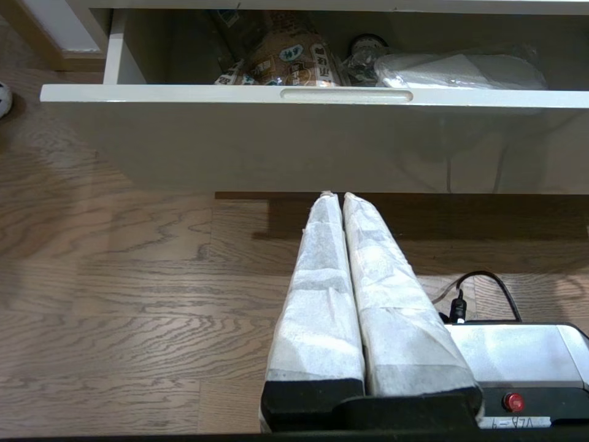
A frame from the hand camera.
| the point at (583, 286) observed depth | 927 mm |
| the point at (67, 244) observed depth | 978 mm |
| the point at (340, 161) observed depth | 499 mm |
| the point at (114, 104) observed depth | 382 mm |
| the point at (159, 290) observed depth | 945 mm |
| the point at (145, 94) observed depth | 381 mm |
| Euclidean the point at (145, 94)–the point at (159, 290) | 656 mm |
| the point at (107, 240) distance from lens | 979 mm |
